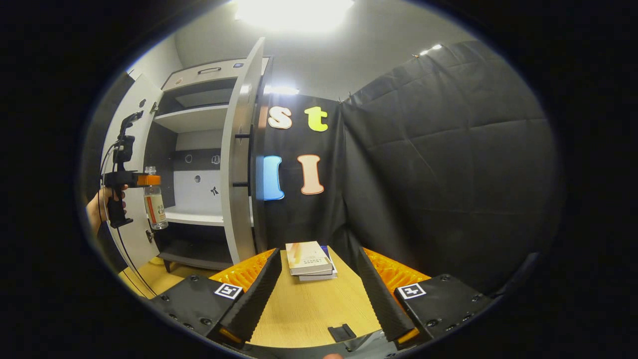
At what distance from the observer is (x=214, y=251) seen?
54.4 centimetres

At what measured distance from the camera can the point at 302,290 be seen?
0.494 m

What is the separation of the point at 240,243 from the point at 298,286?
42.5cm

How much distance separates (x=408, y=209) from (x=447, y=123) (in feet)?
1.683

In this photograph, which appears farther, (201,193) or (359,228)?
(359,228)

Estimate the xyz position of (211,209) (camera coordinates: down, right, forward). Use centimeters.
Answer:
(15.4, -55.9, 67.8)

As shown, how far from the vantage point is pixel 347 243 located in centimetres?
111.3

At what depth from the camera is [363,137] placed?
1016 millimetres

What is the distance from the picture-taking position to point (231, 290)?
6.2cm

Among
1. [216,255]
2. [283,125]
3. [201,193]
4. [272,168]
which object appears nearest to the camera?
[216,255]

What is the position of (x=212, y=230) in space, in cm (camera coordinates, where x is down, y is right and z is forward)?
(27.0, -54.7, 64.5)

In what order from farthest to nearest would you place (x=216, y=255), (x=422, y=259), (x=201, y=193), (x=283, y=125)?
1. (x=283, y=125)
2. (x=201, y=193)
3. (x=422, y=259)
4. (x=216, y=255)

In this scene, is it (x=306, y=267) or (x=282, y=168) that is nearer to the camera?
(x=306, y=267)

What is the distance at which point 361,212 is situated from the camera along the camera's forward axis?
1.002 meters

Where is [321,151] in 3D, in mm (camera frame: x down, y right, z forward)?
(-271, 17, 1152)

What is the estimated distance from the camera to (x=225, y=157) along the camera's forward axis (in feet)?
0.728

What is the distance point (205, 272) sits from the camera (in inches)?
18.98

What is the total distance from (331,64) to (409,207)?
184.4 centimetres

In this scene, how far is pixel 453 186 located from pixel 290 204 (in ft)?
3.013

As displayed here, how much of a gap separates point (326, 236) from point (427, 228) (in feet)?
2.368

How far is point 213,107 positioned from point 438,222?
1.085 m

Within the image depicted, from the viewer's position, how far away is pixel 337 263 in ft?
2.463

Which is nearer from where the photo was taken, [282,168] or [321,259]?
[321,259]
